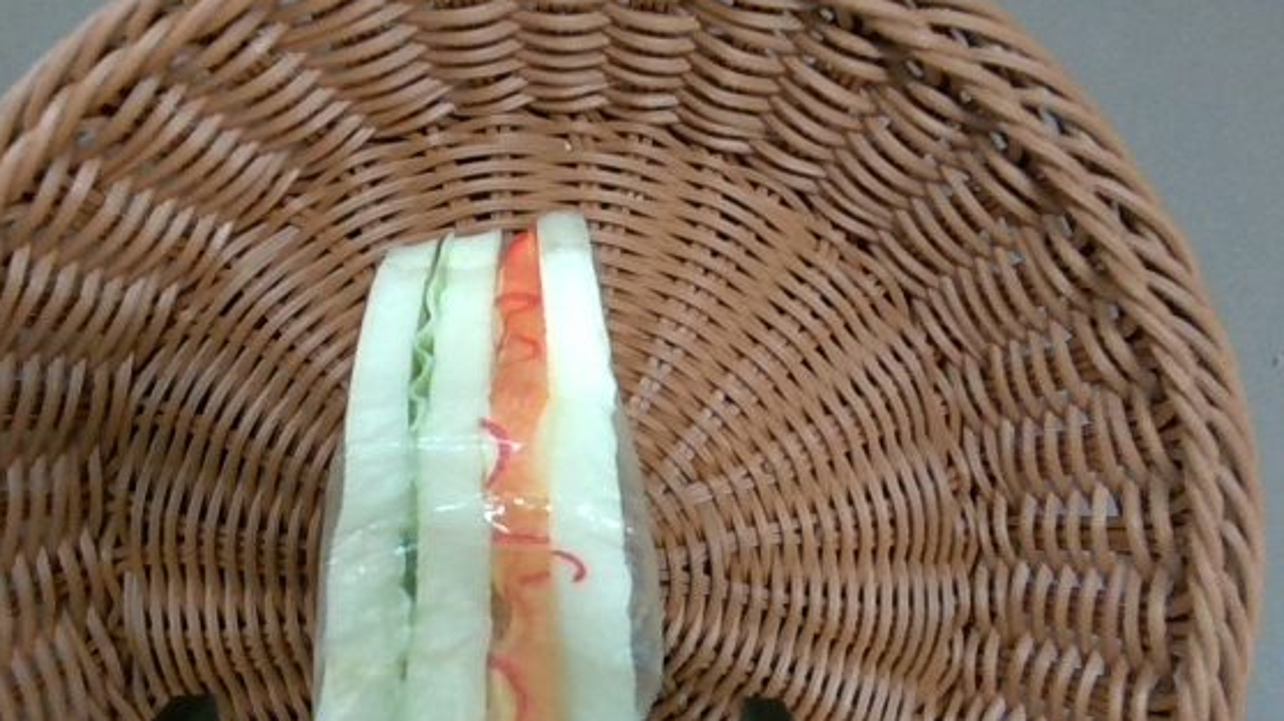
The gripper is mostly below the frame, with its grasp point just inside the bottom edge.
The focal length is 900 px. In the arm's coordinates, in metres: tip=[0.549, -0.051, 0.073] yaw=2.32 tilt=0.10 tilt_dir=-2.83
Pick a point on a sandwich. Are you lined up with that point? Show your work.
Sandwich: pixel (480, 627)
Where the gripper would land: (486, 715)
Offset right in the image ~ 0.001 m
Offset up in the image ~ 0.024 m
Image right, in the arm's axes = (cos(yaw), sin(yaw)) = (cos(2.32), sin(2.32)) = (-0.681, 0.732)
Image up, in the arm's axes = (-sin(yaw), cos(yaw)) = (-0.732, -0.681)
Move = offset right * image right + offset up * image up = 0.001 * (-0.681, 0.732) + 0.024 * (-0.732, -0.681) = (-0.018, -0.016) m
Goal = tip + move = (0.549, -0.051) + (-0.018, -0.016) = (0.531, -0.067) m
Distance to move = sqrt((-0.018)**2 + (-0.016)**2) = 0.024 m
Lined up (within 0.02 m)? 0.024 >= 0.02, so no
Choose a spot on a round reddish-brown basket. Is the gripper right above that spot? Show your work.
Round reddish-brown basket: pixel (893, 374)
Where the gripper would land: (486, 715)
Offset right in the image ~ 0.100 m
Offset up in the image ~ 0.060 m
Image right, in the arm's axes = (cos(yaw), sin(yaw)) = (cos(2.32), sin(2.32)) = (-0.681, 0.732)
Image up, in the arm's axes = (-sin(yaw), cos(yaw)) = (-0.732, -0.681)
Move = offset right * image right + offset up * image up = 0.100 * (-0.681, 0.732) + 0.060 * (-0.732, -0.681) = (-0.112, 0.032) m
Goal = tip + move = (0.549, -0.051) + (-0.112, 0.032) = (0.437, -0.019) m
Distance to move = sqrt((-0.112)**2 + 0.032**2) = 0.116 m
Lined up (within 0.02 m)? 0.116 >= 0.02, so no
